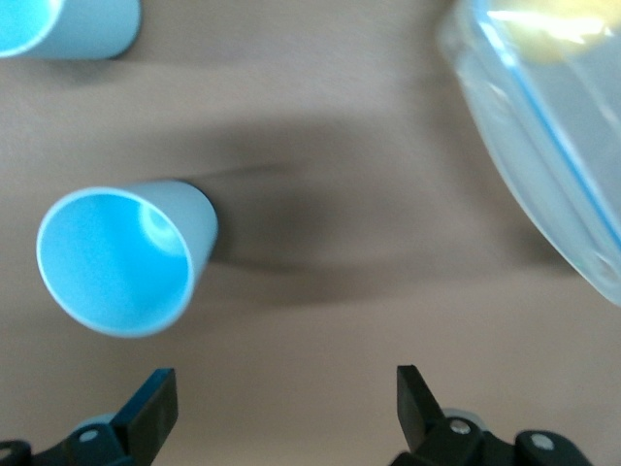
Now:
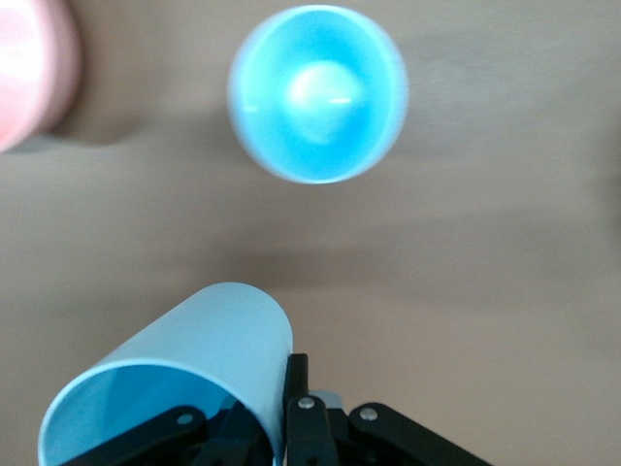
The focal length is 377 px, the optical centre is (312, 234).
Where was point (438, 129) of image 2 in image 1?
[219, 33]
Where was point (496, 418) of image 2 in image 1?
[340, 365]
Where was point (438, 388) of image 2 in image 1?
[273, 334]
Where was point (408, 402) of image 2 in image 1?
[244, 352]
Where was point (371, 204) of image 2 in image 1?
[163, 124]
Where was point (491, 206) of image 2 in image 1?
[291, 119]
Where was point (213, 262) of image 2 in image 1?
[6, 202]
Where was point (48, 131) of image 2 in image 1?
out of view
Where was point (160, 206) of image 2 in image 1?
out of view
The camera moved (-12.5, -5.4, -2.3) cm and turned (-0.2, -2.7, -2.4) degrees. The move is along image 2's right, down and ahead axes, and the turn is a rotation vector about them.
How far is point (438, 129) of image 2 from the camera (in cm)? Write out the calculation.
Match in image 1: (219, 33)
Lens distortion: small
Corrected for the turn = (219, 33) rotated by (0.2, 2.7, 2.4) degrees = (246, 30)
Shift in x = 246 − 438 = -192 px
Pixels from centre = 246 − 312 = -66 px
Depth = (focal length × move right − pixels from centre × move ahead) ÷ shift = (377 × (-12.5) − (-66) × (-2.3)) ÷ (-192) = (-4712.5 − 151.8) ÷ (-192) = -4864.3 ÷ (-192) = 25.3 cm
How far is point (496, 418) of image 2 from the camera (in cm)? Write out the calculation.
Match in image 1: (340, 365)
Lens distortion: small
Corrected for the turn = (340, 365) rotated by (0.2, 2.7, 2.4) degrees = (352, 366)
Shift in x = 352 − 496 = -144 px
Pixels from centre = 352 − 312 = 40 px
Depth = (focal length × move right − pixels from centre × move ahead) ÷ shift = (377 × (-12.5) − 40 × (-2.3)) ÷ (-144) = (-4712.5 − (-92)) ÷ (-144) = -4620.5 ÷ (-144) = 32.1 cm
